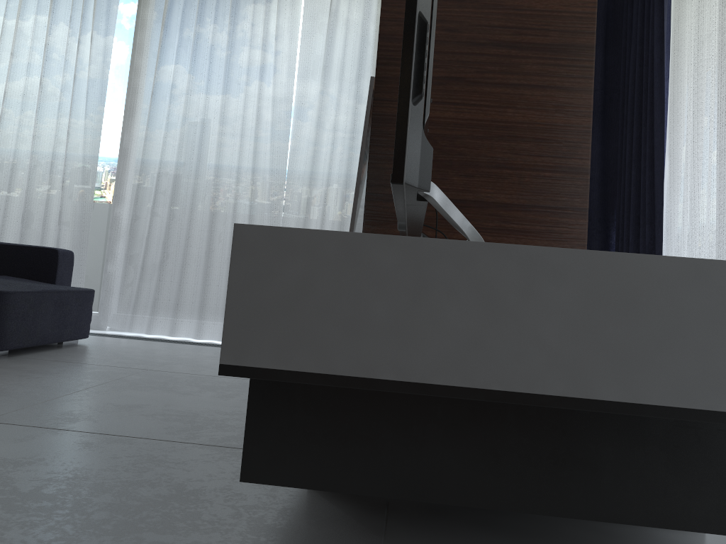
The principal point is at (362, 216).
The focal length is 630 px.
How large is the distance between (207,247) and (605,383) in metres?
3.45

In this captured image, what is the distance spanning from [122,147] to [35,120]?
1.95 feet

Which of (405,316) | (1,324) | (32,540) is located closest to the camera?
(405,316)

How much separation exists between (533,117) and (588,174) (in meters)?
0.28

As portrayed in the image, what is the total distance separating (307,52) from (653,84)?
2.10 meters

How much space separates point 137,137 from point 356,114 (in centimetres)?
147

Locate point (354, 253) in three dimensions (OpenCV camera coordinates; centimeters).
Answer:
(-1, 5, 83)

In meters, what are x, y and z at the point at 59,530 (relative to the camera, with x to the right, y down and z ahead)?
(-0.49, 0.51, 1.01)

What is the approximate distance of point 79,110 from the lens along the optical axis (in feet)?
14.0

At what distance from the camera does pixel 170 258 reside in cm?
403

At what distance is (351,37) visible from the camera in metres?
4.14

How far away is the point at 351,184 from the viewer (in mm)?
3974

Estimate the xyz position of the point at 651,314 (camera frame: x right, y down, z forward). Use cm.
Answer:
(36, 12, 79)

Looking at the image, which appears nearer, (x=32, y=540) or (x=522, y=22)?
(x=32, y=540)

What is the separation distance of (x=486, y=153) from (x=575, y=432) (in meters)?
1.43

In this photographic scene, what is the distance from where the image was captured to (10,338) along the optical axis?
268 centimetres

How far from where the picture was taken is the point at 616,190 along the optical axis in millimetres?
3864

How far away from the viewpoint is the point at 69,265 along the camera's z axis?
3.57m

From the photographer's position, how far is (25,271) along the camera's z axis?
3.47 m

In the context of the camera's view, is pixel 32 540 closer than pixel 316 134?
Yes

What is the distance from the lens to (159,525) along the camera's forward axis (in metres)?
1.07

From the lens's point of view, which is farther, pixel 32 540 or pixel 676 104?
pixel 676 104

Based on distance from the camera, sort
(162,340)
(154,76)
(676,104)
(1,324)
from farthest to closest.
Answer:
1. (154,76)
2. (162,340)
3. (676,104)
4. (1,324)
